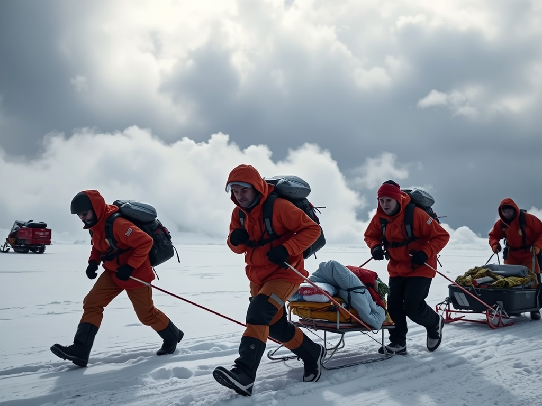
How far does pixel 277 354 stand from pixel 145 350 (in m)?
1.58

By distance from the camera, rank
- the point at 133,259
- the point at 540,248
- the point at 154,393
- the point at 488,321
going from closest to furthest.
the point at 154,393 → the point at 133,259 → the point at 488,321 → the point at 540,248

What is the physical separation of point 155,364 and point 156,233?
4.74ft

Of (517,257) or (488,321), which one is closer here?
(488,321)

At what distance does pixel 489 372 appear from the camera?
4355 millimetres

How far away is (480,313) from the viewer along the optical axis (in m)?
6.95

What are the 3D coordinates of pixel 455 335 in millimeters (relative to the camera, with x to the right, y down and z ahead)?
(2578, 1861, 6141)

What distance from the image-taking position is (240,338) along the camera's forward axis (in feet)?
19.6

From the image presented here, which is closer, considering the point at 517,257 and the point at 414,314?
the point at 414,314

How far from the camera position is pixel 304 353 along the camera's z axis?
4.05m

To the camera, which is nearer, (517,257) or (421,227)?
(421,227)

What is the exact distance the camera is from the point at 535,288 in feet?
24.1

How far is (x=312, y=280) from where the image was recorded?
4.91m

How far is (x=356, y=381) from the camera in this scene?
407 centimetres

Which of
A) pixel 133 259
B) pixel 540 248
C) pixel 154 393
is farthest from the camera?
pixel 540 248

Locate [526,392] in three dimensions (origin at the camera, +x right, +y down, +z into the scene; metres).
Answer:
(2.22, 1.65, 3.81)

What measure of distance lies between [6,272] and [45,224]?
12.4 m

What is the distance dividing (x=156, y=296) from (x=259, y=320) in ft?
22.4

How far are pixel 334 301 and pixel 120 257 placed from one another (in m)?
2.36

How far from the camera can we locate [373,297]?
4.96 m

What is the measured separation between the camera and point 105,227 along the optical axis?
4805 millimetres

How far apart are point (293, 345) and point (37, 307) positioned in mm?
6383

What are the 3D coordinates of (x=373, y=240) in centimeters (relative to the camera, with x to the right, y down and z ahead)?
(128, 47, 548)
